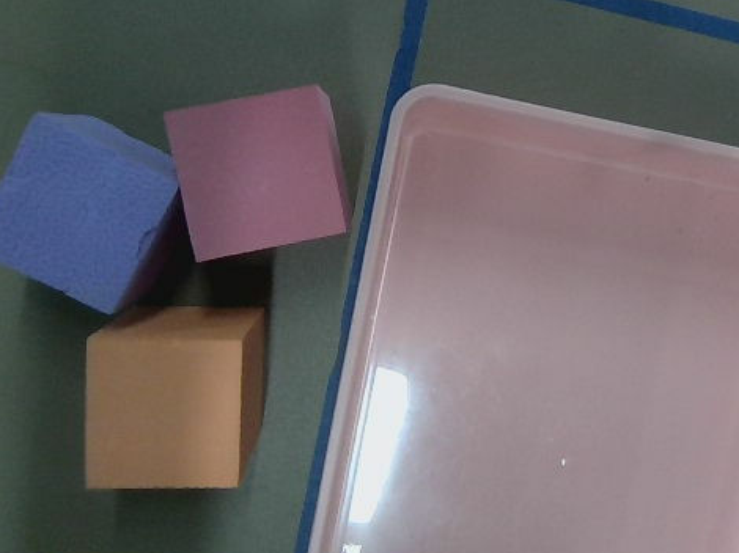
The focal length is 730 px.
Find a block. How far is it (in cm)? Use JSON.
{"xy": [173, 396], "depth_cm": 29.0}
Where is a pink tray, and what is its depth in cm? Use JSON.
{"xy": [656, 365], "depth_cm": 37.3}
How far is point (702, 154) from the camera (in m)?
0.27
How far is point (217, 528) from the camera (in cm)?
35.6
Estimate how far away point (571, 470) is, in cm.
37.3
